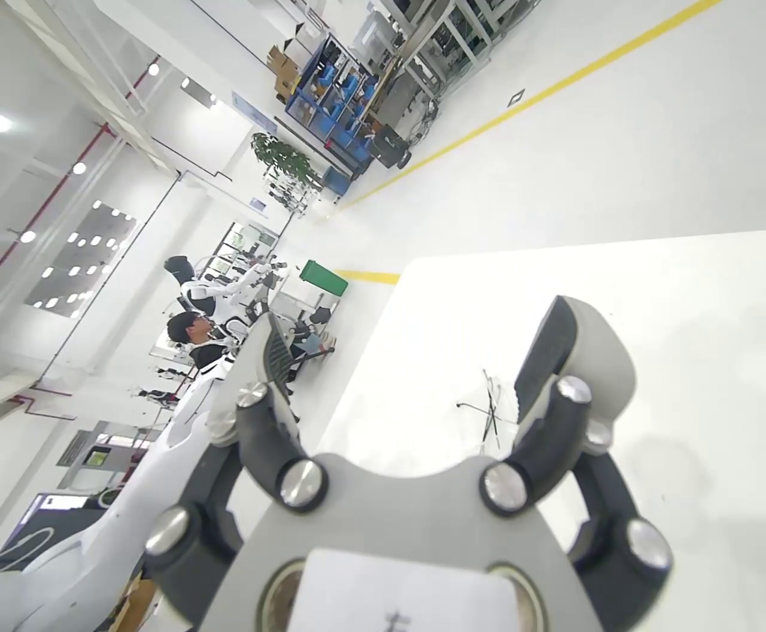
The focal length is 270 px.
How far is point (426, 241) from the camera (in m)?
2.173
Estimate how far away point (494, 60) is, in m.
2.863
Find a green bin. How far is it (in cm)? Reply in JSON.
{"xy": [315, 275], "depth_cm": 279.8}
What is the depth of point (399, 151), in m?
3.596
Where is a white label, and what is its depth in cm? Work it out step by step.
Location: (347, 591)
Edges: (298, 590), (514, 590)
Apparent size = 514 − 298 = 216 px
Real size ≈ 3.5 cm
Depth = focal length × real size / apparent size = 270 × 3.5 / 216 = 4.4 cm
